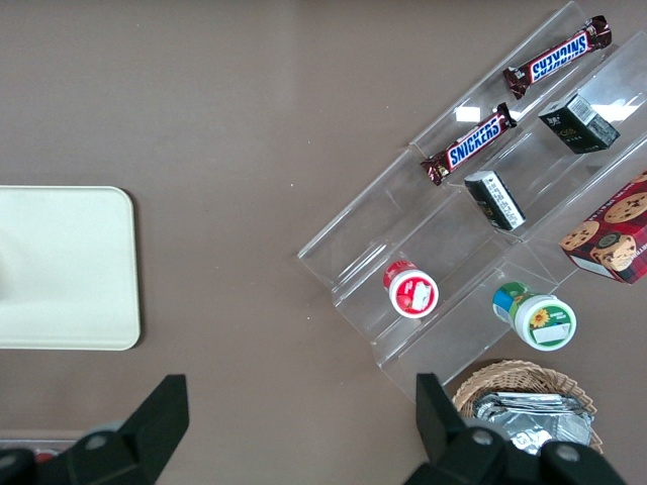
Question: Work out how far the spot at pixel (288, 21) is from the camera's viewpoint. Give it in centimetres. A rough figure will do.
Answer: 57 centimetres

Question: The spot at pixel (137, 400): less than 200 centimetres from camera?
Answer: Yes

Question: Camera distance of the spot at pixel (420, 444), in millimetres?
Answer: 656 millimetres

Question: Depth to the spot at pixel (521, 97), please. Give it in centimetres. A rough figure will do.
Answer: 54 centimetres

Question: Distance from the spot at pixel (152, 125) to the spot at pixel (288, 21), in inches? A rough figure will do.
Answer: 10 inches

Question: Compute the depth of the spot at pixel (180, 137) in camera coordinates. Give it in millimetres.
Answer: 592 millimetres

